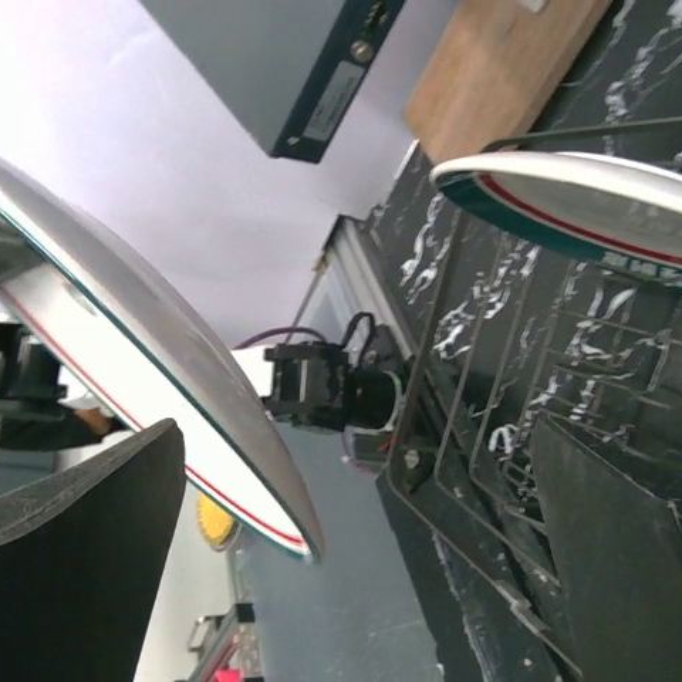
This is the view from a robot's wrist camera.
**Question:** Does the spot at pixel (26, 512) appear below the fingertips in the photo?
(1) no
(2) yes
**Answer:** 2

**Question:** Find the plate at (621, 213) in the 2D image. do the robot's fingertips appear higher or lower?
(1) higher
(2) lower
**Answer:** 2

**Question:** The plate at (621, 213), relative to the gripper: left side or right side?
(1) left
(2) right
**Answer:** 2

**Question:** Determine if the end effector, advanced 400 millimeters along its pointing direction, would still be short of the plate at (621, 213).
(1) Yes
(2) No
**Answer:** 2

